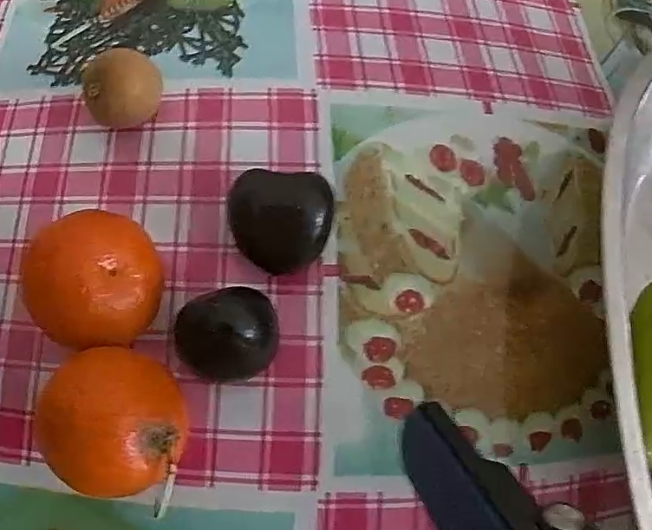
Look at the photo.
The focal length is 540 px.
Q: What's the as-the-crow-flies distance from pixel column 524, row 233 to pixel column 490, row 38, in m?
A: Approx. 0.080m.
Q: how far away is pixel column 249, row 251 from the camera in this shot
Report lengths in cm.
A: Approx. 13.4cm.
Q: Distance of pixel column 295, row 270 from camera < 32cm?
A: Yep.
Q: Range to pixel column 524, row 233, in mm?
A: Approx. 162mm.
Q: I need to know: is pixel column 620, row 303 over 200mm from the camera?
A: Nope.
